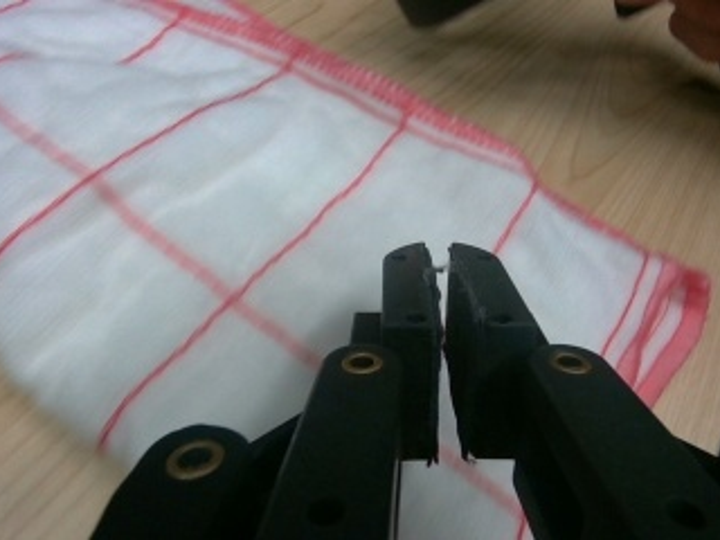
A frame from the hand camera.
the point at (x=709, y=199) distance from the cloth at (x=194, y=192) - 0.180 m
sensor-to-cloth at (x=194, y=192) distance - 0.150 m
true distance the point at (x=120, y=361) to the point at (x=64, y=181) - 0.058 m
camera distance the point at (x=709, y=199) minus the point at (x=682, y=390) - 0.041 m
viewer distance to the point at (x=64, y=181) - 0.142 m
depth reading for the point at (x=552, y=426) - 0.059 m
